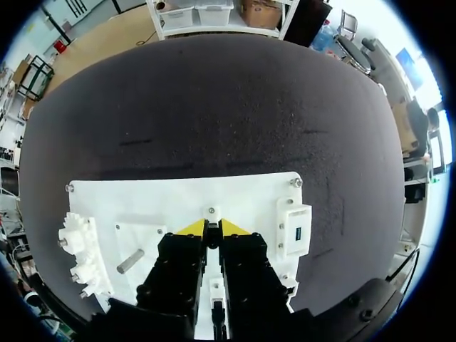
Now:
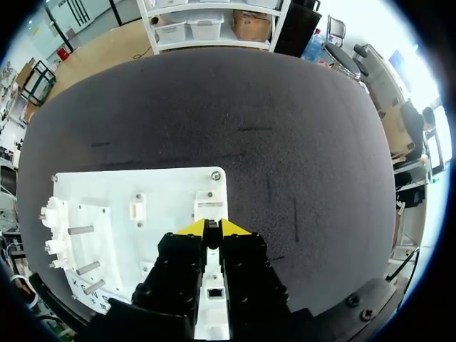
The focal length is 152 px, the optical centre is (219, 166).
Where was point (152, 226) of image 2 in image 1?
hidden
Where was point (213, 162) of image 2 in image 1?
[286, 165]
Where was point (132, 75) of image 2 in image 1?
[166, 57]
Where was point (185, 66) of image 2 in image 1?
[235, 53]
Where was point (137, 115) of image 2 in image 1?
[186, 105]
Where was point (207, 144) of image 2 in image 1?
[279, 145]
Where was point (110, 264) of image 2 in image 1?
hidden
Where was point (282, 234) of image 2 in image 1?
[335, 229]
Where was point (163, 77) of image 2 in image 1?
[211, 62]
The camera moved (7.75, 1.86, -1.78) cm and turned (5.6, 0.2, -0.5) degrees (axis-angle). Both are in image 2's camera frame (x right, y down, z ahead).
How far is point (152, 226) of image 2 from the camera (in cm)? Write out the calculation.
Match in image 1: hidden, so can't triangulate
Estimated depth ≈ 14.0 cm
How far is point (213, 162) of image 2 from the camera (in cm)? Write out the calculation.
Match in image 1: (286, 165)
Lens distortion: too large to triangulate
Estimated depth ≈ 16.6 cm
